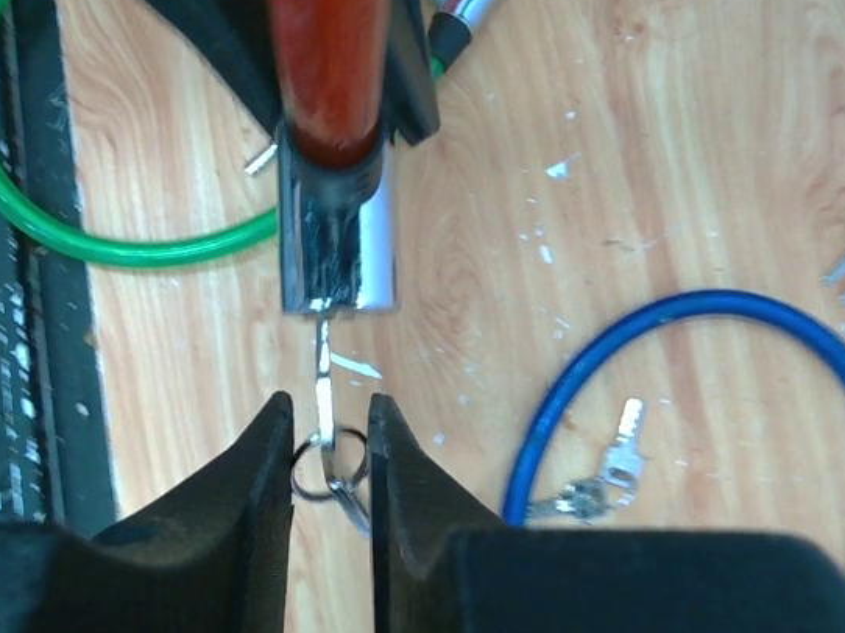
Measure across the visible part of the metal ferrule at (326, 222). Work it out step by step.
Real size ≈ 2.1 cm
Endpoints: (279, 223), (394, 221)
Apparent size = √((394 - 279)² + (223 - 221)²) = 115 px
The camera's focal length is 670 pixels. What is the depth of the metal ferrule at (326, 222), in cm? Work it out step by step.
Depth = focal length × real size / apparent size = 670 × 2.1 / 115 = 12.2 cm
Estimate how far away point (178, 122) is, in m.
0.314
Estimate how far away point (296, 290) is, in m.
0.127
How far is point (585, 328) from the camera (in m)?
0.314
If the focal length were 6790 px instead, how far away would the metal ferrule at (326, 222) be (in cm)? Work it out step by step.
Depth = focal length × real size / apparent size = 6790 × 2.1 / 115 = 124.0 cm
